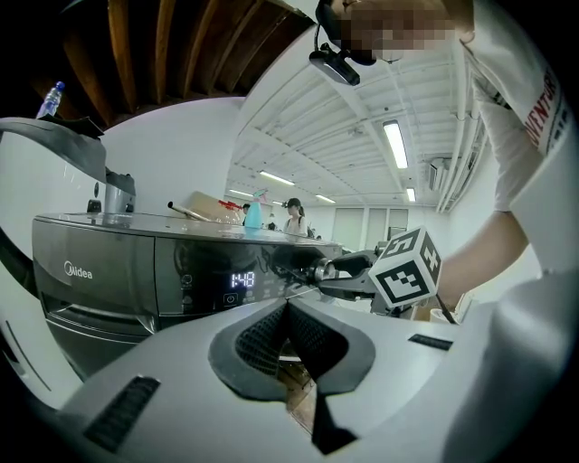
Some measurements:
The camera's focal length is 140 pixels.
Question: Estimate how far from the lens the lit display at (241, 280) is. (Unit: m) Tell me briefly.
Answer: The lit display at (241, 280) sits 0.168 meters from the camera.

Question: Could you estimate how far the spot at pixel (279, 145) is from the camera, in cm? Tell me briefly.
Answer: Relative to the camera, the spot at pixel (279, 145) sits at a depth of 255.9 centimeters.

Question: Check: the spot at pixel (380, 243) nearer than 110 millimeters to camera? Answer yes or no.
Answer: No

